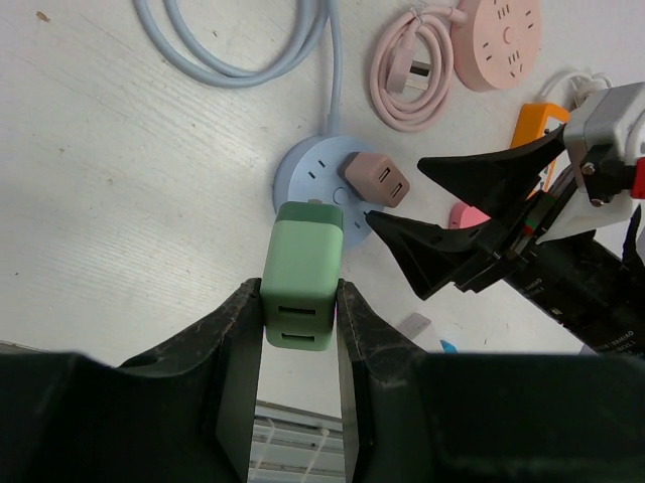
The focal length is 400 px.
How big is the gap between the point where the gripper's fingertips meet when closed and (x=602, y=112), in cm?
16.7

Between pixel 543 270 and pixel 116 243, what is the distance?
0.969 ft

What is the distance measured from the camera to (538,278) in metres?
0.250

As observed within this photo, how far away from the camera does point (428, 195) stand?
1.405 feet

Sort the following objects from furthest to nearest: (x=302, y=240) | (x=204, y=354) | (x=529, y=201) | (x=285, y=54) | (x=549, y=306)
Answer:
1. (x=285, y=54)
2. (x=549, y=306)
3. (x=529, y=201)
4. (x=302, y=240)
5. (x=204, y=354)

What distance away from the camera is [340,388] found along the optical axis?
0.083m

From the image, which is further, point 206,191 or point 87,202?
point 206,191

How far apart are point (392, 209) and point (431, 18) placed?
180 mm

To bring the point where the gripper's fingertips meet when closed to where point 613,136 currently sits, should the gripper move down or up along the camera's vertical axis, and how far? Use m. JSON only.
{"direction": "up", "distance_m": 0.065}

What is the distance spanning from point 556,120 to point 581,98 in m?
0.073

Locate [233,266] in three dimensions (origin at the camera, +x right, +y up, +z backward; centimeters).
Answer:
(-7.0, -1.8, -34.2)

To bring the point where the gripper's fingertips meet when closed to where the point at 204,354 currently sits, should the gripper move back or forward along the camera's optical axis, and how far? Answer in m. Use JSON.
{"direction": "back", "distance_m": 0.072}

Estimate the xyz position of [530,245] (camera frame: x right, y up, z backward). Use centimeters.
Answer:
(12.5, 0.0, -22.8)

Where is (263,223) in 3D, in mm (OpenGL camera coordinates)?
(-45, 19, -345)

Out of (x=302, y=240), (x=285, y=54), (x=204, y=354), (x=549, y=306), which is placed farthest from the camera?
(x=285, y=54)

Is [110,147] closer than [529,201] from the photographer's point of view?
No

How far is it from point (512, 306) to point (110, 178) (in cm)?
52.4

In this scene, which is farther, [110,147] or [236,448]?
[110,147]

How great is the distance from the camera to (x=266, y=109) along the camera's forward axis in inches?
12.63

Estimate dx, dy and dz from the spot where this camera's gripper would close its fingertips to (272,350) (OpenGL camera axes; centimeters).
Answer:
(-3.6, -8.6, -23.4)

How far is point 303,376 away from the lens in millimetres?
409

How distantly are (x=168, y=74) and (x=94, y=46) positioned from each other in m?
0.048

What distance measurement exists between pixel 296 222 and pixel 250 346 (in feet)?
0.193

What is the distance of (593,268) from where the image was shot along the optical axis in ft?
0.788

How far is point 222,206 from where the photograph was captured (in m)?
0.324

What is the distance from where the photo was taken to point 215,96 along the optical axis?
300mm

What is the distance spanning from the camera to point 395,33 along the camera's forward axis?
0.341 m
